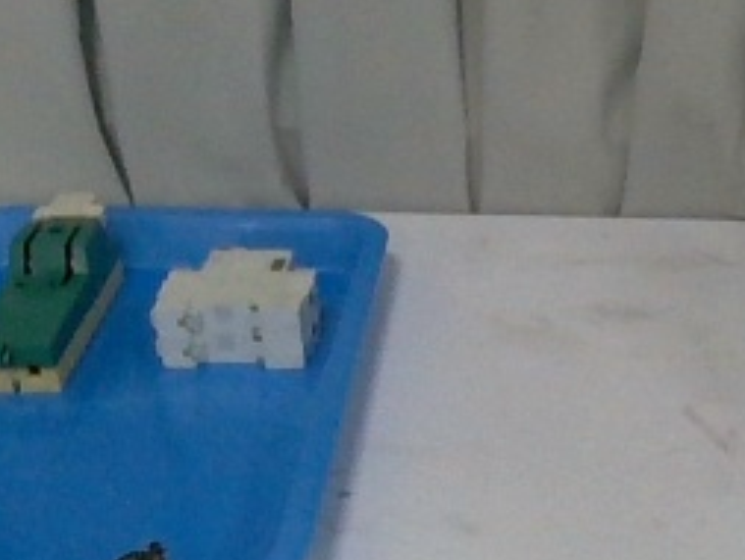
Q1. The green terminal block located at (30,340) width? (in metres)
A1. ~0.052 metres

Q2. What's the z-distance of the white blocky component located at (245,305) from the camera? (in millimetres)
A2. ~579 millimetres

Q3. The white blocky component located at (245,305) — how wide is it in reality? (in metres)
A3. ~0.080 metres

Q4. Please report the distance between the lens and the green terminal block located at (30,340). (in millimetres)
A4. ~571 millimetres

